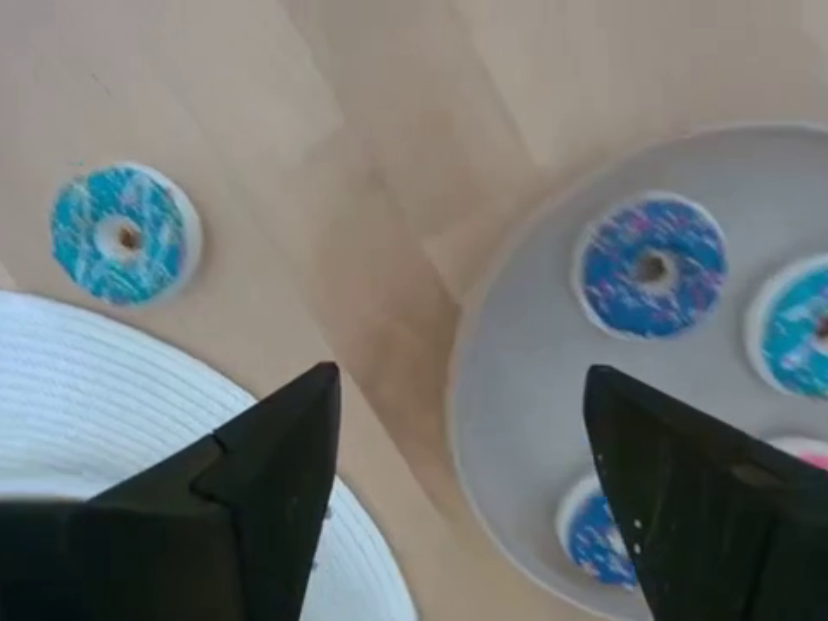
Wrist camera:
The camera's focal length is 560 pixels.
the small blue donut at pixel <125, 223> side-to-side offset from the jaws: Left by 10.7 cm.
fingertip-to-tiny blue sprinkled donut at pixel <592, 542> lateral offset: Right by 5.7 cm.
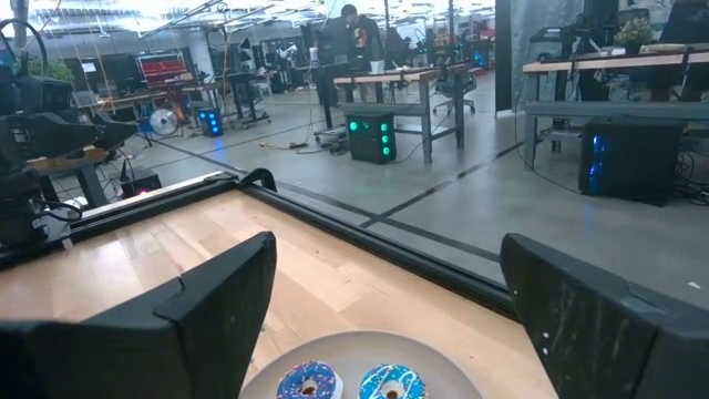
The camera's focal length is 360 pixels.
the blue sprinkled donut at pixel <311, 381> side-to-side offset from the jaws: Left by 4.2 cm.
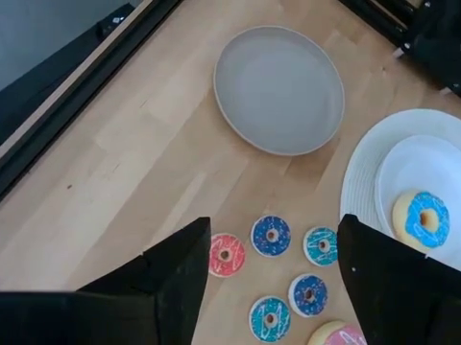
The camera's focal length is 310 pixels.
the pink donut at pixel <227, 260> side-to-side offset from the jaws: Left by 3.4 cm.
